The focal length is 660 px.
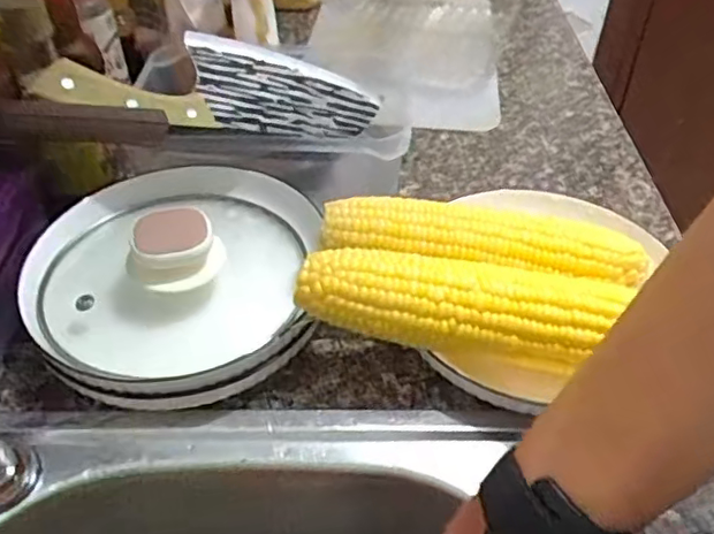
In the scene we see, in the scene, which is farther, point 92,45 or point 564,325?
point 92,45

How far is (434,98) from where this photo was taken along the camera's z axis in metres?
0.63

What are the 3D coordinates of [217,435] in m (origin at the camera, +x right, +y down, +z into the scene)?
(-0.077, 0.093, 0.365)

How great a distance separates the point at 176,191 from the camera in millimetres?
467

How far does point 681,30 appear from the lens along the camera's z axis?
1450 millimetres

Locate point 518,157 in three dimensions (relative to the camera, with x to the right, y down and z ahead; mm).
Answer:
(139, -94, 571)

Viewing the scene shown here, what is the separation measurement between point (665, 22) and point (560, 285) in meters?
1.30

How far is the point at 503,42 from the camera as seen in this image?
720 mm

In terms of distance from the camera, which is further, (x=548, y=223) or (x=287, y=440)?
(x=548, y=223)

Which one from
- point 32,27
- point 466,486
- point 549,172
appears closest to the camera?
point 466,486

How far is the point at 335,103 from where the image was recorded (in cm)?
55.1

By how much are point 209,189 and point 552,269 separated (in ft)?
0.79

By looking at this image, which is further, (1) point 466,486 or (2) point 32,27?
(2) point 32,27

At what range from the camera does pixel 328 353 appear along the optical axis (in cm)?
41.3

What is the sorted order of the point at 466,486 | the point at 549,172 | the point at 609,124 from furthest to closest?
1. the point at 609,124
2. the point at 549,172
3. the point at 466,486

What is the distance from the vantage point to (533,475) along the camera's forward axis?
9.71 inches

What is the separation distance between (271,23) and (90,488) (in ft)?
1.41

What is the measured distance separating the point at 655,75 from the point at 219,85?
1308mm

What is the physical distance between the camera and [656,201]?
529 mm

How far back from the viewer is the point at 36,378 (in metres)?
0.40

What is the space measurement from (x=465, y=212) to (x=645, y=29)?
4.084 feet

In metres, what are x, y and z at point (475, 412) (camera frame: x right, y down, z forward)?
(0.067, 0.082, 0.375)

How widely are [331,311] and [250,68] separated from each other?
25.6 centimetres
